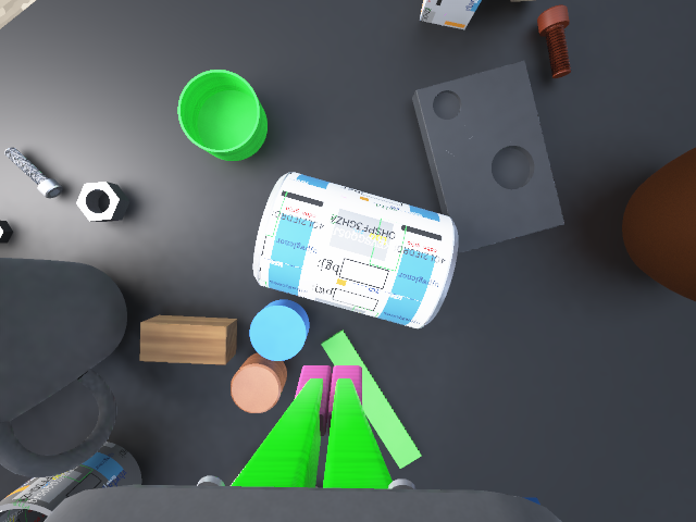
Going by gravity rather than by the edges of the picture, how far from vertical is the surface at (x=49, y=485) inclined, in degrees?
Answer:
Around 1 degree.
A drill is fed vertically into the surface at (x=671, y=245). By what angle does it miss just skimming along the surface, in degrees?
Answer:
Around 4 degrees.
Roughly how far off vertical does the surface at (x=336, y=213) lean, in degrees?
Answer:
Around 62 degrees.
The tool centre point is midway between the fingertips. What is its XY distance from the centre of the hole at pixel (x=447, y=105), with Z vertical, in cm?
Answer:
Around 16 centimeters.
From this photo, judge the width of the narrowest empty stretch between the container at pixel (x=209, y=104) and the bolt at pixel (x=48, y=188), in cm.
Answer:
Around 10 centimeters.
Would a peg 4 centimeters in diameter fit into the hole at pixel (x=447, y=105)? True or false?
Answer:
False.
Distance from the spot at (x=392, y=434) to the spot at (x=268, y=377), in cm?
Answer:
Around 10 centimeters.
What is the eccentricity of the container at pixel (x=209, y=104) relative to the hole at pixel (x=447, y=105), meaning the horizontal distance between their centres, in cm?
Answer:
Around 15 centimeters.
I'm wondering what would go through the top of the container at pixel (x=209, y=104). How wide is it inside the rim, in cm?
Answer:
Around 5 centimeters.
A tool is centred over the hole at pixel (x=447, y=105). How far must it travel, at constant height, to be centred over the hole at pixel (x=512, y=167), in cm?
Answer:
Around 6 centimeters.
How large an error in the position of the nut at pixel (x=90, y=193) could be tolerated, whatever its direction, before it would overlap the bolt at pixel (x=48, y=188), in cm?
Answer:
Around 2 centimeters.
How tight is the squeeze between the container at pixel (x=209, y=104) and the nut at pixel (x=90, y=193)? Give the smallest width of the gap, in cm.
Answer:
Around 7 centimeters.
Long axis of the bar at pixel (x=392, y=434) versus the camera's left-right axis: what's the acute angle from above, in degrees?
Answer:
Around 58 degrees.
